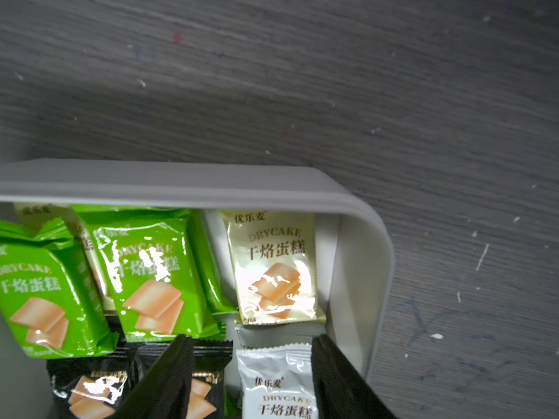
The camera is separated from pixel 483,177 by 5.2 inches.
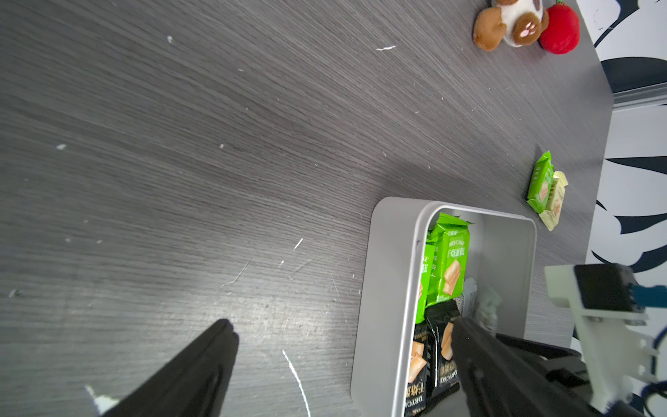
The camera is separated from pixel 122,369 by 5.0 inches.
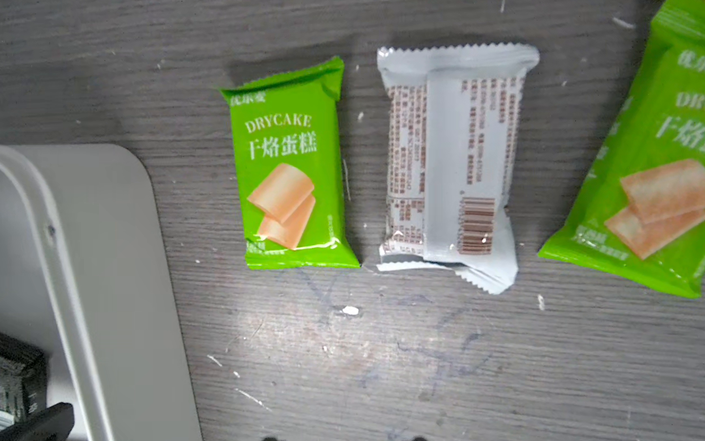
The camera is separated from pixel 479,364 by 6.5 inches.
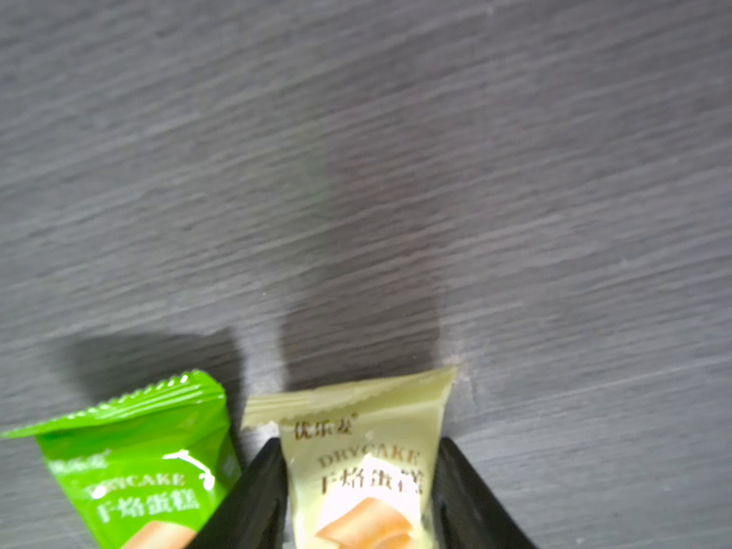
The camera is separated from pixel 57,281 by 3.5 inches.
